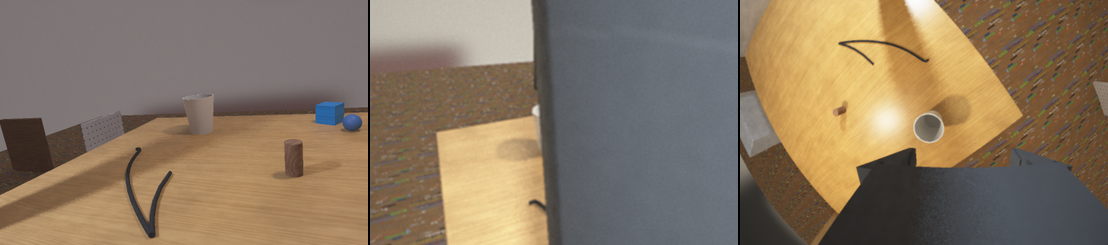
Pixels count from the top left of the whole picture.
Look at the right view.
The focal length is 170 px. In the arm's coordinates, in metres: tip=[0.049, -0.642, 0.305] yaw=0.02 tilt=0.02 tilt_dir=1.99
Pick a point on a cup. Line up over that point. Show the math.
Cup: at (929, 127)
Where the gripper would land: (956, 96)
Gap right in the picture ≈ -0.077 m
Gap up in the picture ≈ -0.087 m
Picture right, in the arm's axes = (cos(yaw), sin(yaw)) = (cos(0.02), sin(0.02)) = (1.000, 0.020)
Picture up, in the arm's axes = (-sin(yaw), cos(yaw)) = (-0.020, 1.000)
Move = gap right * picture right + gap up * picture up = -0.077 * (1.000, 0.020) + (-0.087) * (-0.020, 1.000) = (-0.075, -0.089) m
New position = tip + move = (0.049, -0.642) + (-0.075, -0.089) = (-0.026, -0.731) m
Distance to move = sqrt((-0.075)^2 + (-0.089)^2) = 0.116 m
Lined up to begin with (within 0.02 m)? 0.116 >= 0.02, so no
